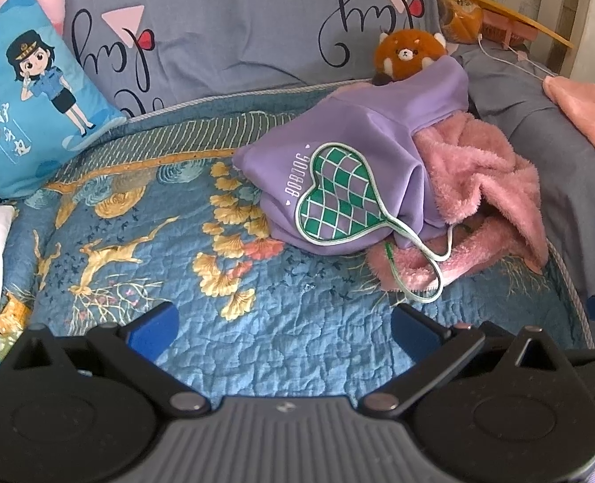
* **the spot at 220,273 depth from viewpoint:** 39.9 centimetres
* **the spot at 518,37 camera distance:** 55.7 centimetres
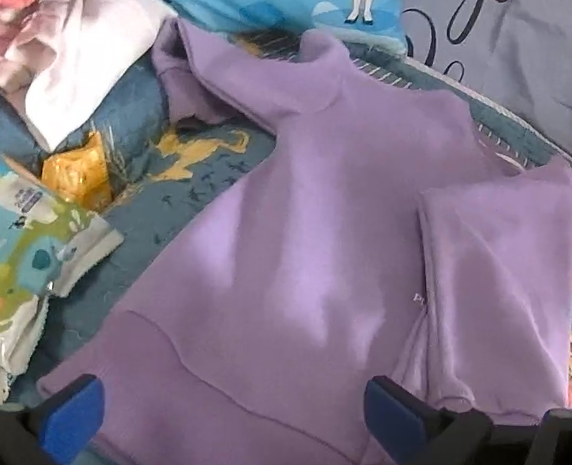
* **the spot at 188,215 depth from viewpoint:** 32.0 centimetres
* **the spot at 346,186 camera distance:** 36.7 centimetres
